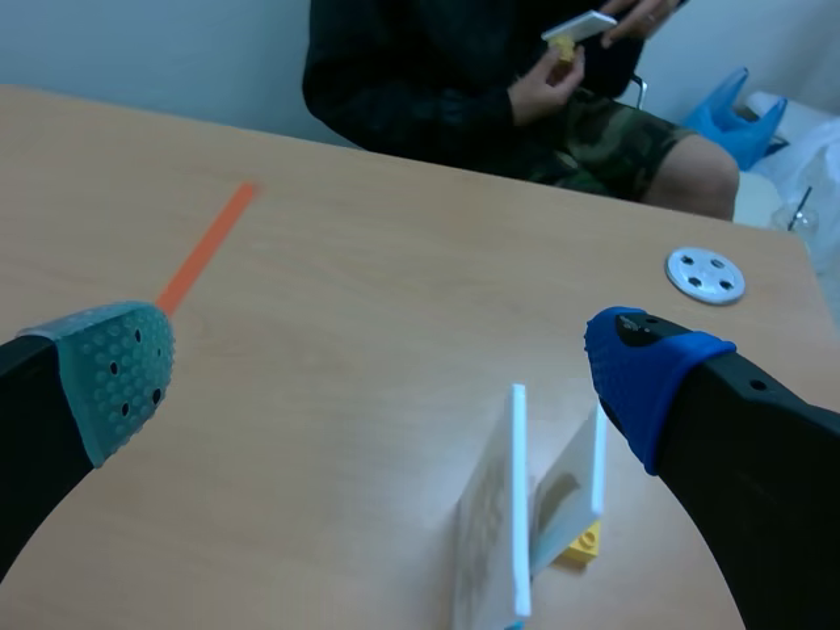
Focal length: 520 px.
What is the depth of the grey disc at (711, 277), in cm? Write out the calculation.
Actual size ≈ 8.0 cm
Edges: (665, 262), (745, 289)
Apparent size = √((745 - 665)² + (289 - 262)²) = 84 px
Distance from the camera = focal length · actual size / apparent size = 520 · 8.0 / 84 = 49.5 cm
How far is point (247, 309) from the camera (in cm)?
44.5
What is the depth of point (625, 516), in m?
0.366
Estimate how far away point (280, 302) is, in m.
0.453
